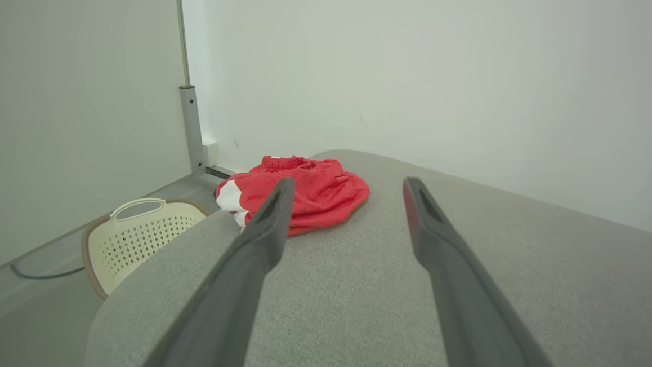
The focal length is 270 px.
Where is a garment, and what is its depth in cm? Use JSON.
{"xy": [330, 190], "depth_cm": 36.5}
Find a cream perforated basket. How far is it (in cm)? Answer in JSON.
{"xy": [123, 241], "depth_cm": 67.8}
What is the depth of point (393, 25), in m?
0.631
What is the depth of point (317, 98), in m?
0.777
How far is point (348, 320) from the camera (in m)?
0.244
